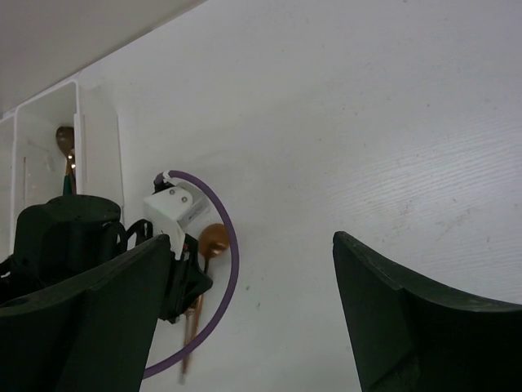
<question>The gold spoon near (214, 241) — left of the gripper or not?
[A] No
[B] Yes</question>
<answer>[B] Yes</answer>
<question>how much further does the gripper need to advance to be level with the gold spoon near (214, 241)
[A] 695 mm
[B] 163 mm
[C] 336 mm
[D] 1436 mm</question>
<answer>[B] 163 mm</answer>
